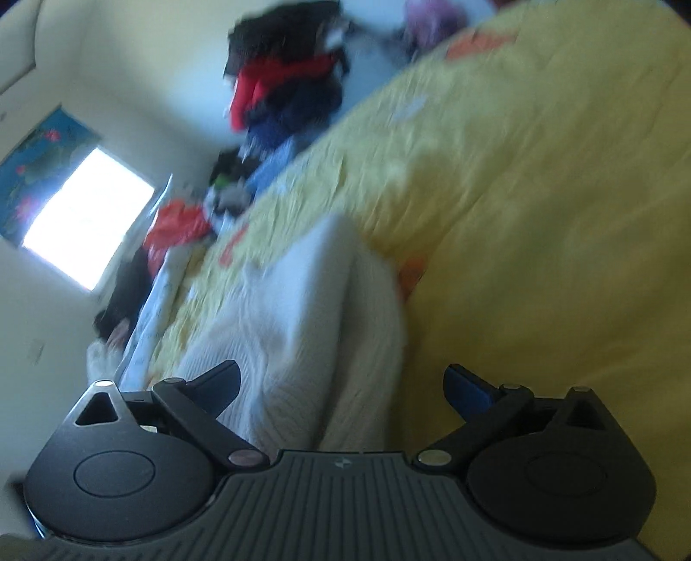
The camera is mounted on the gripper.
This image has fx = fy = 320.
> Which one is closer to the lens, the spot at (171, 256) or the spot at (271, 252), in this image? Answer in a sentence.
That would be the spot at (271, 252).
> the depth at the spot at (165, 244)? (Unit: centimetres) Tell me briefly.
Close to 102.9 cm.
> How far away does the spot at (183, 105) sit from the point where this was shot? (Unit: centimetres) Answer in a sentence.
It's about 221.3 cm away.
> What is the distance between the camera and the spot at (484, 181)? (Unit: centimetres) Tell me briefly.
Estimated at 18.6 cm.
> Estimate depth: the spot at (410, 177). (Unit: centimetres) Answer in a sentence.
That's 25.6 cm.
